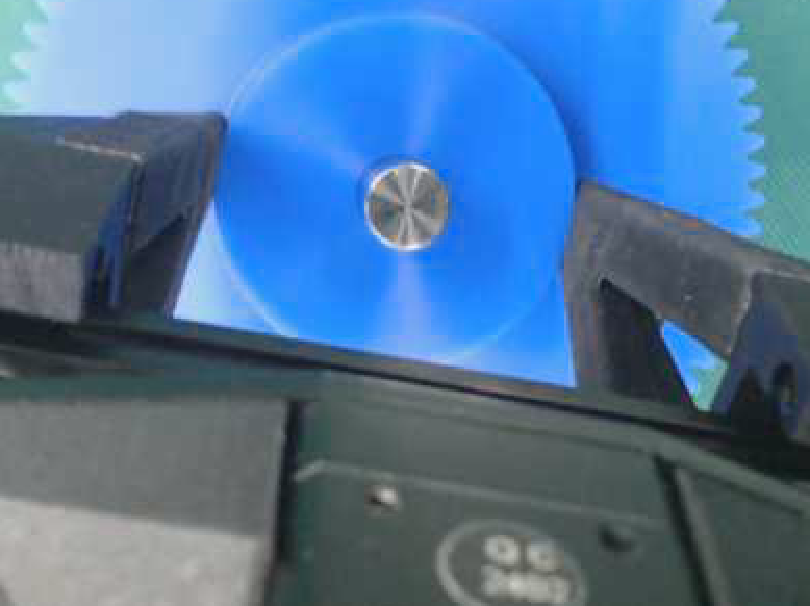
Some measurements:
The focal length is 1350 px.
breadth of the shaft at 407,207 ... 11 millimetres
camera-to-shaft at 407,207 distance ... 181 millimetres
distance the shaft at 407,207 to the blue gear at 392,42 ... 22 millimetres
